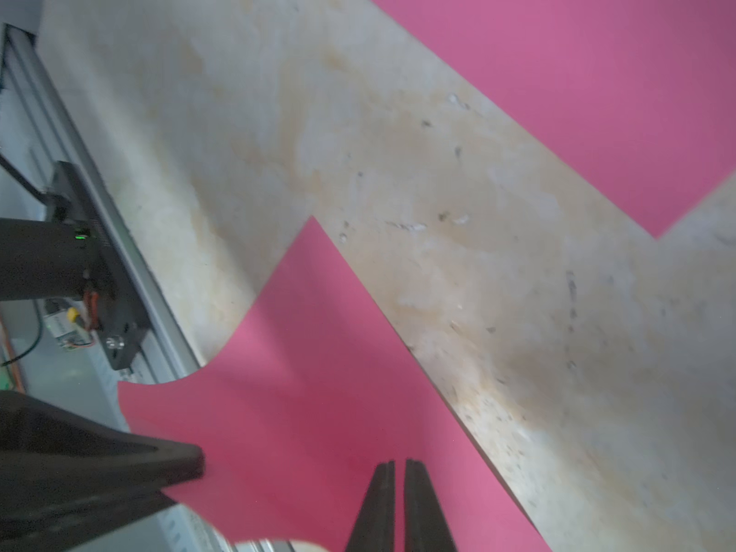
From the wrist camera view, is the pink sheet at pixel (313,399) on the gripper's left side?
Yes.

Distance from the jaw tips to the pink sheet at pixel (313,399) along the approach axis?
7 cm.

